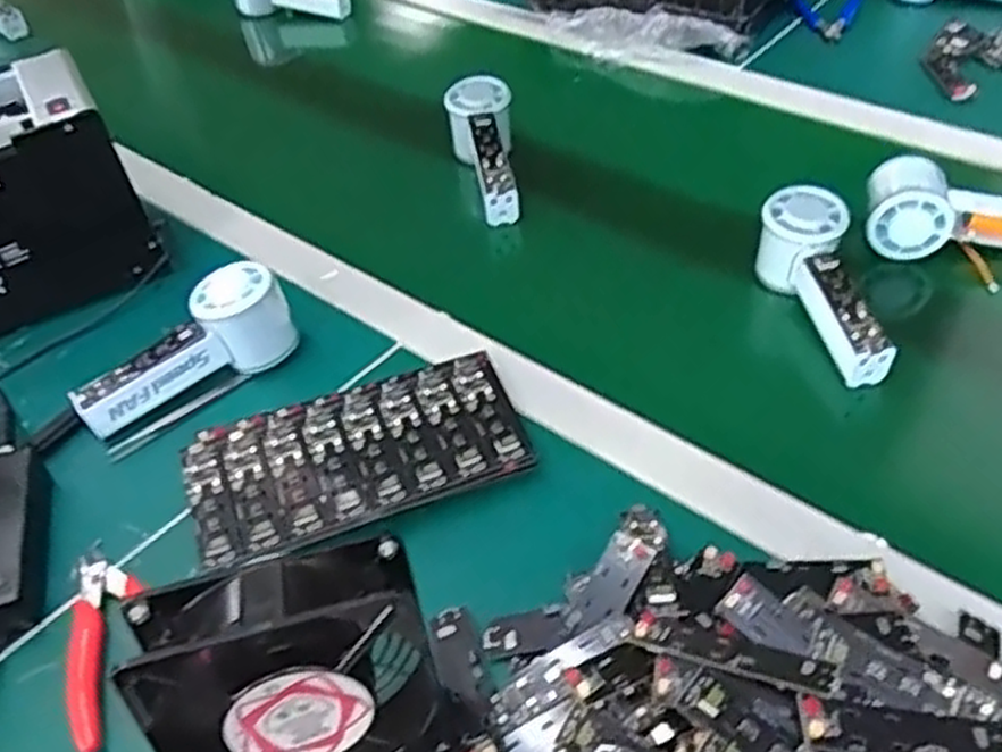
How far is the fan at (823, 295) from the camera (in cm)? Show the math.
Endpoints: (783, 188), (853, 389)
Physical span ≈ 14.6 cm
Span in pixels = √((853 - 783)² + (389 - 188)²) = 213 px
Focal length ≈ 880 px
Distance from the camera = focal length × physical span / span in pixels = 880 × 14.6 / 213 = 60.3 cm
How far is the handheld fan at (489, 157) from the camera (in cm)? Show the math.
Endpoints: (477, 74), (489, 227)
Physical span ≈ 13.2 cm
Span in pixels = √((489 - 477)² + (227 - 74)²) = 153 px
Distance from the camera = focal length × physical span / span in pixels = 880 × 13.2 / 153 = 75.9 cm
